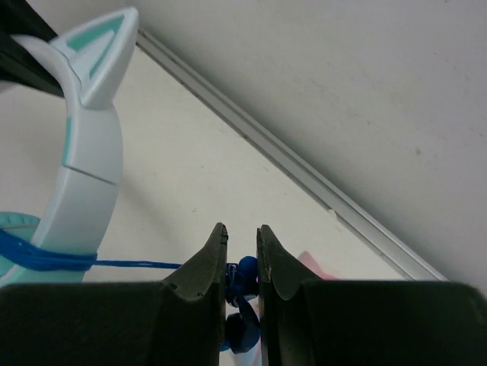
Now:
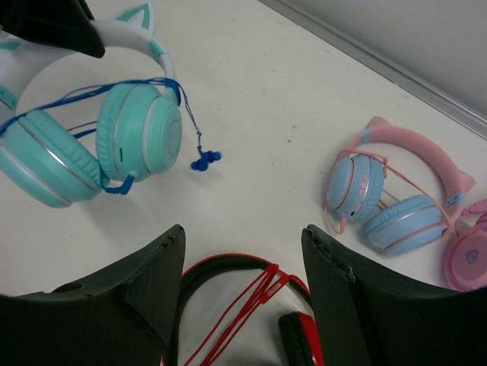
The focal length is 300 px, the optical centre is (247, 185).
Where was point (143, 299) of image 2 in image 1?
on the gripper
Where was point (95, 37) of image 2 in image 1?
moved
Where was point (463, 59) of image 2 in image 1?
[394, 199]
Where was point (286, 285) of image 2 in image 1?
out of view
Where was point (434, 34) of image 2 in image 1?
[368, 171]
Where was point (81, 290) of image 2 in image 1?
on the gripper
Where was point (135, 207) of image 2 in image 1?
hidden
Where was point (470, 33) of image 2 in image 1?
[398, 181]
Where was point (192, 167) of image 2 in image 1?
hidden
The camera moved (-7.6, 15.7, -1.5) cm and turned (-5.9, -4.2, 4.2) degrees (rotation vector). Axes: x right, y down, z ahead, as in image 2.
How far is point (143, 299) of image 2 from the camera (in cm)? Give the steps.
In image 1: it moves with the camera, so can't triangulate
Depth ≈ 8.8 cm
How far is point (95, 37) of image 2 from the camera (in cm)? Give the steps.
In image 1: it moved, so can't triangulate
Depth ≈ 29.5 cm
